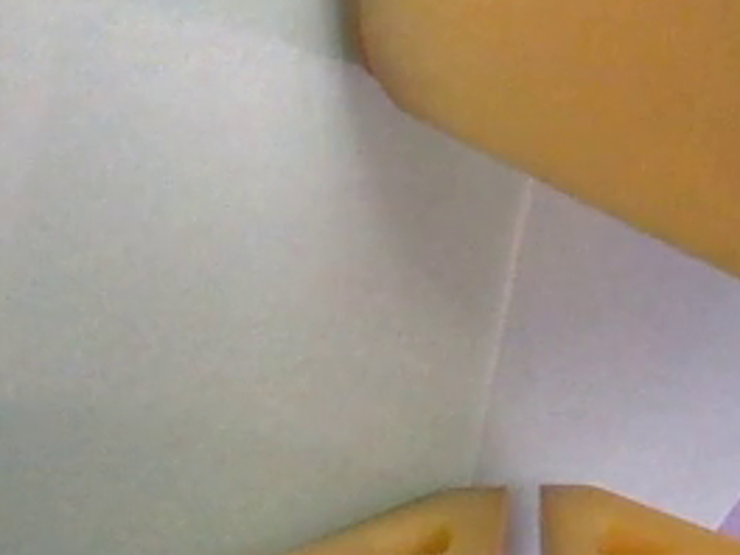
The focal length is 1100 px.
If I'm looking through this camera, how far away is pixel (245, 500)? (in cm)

8.3 centimeters

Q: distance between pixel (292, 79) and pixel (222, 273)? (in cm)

1.4 centimeters

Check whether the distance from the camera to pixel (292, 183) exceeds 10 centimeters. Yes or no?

no

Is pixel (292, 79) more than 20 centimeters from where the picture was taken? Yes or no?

no

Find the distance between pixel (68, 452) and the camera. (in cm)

7.4 centimeters

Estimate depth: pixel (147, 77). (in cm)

7.0 centimeters

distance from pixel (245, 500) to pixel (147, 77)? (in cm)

3.2 centimeters

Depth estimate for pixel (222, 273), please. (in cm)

7.7 centimeters

